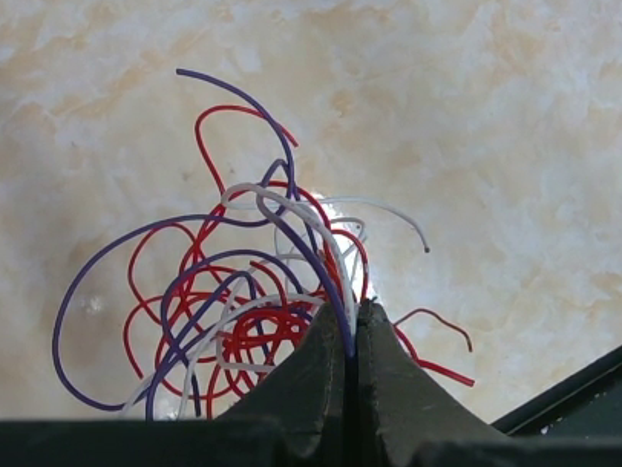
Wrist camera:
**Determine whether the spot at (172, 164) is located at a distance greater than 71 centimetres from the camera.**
no

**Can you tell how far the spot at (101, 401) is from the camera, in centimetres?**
29 centimetres

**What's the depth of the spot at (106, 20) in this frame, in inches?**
12 inches

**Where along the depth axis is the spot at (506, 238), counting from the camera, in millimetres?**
365 millimetres

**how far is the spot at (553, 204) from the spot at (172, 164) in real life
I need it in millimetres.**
237 millimetres

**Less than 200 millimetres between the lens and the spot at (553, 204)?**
no

